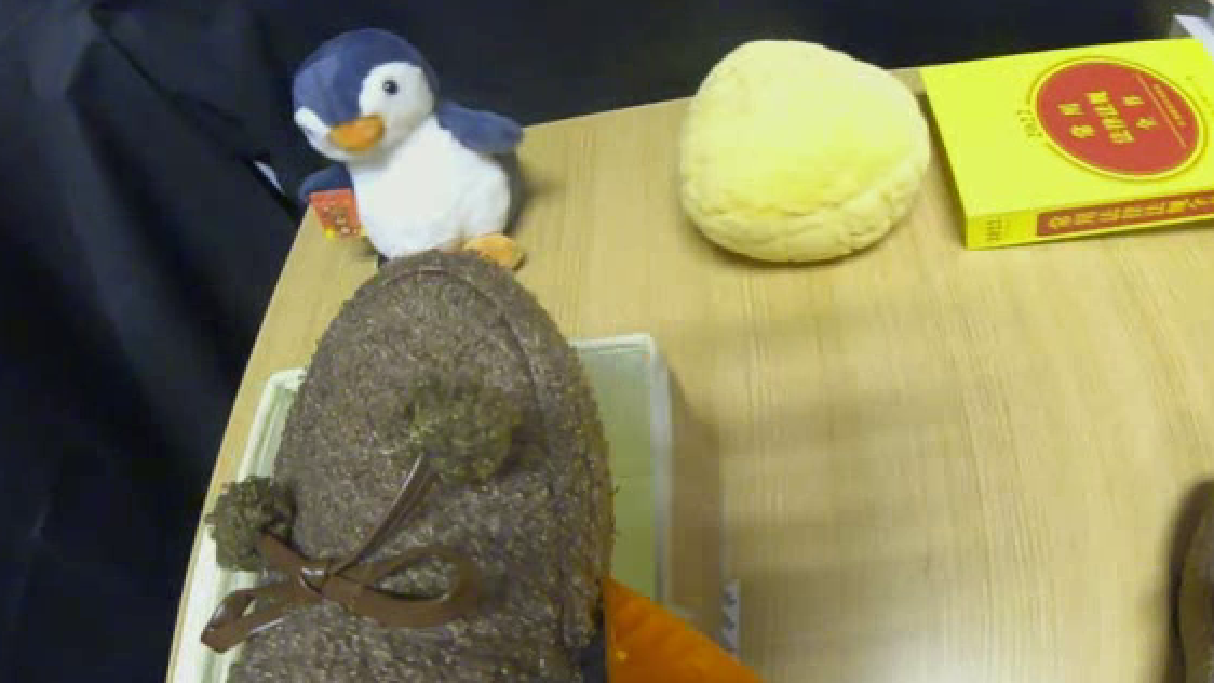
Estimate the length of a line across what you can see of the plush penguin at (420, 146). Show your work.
Actual span ≈ 14.6 cm
Endpoints: (314, 146), (515, 146)
Span in pixels = 515 − 314 = 201 px
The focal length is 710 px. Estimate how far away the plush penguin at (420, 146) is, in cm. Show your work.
Depth = focal length × actual span / span in pixels = 710 × 14.6 / 201 = 51.6 cm
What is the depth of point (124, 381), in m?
0.810
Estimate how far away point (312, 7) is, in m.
0.720
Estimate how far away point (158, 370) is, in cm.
84.3
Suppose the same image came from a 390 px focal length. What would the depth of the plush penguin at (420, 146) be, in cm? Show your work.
Depth = focal length × actual span / span in pixels = 390 × 14.6 / 201 = 28.3 cm
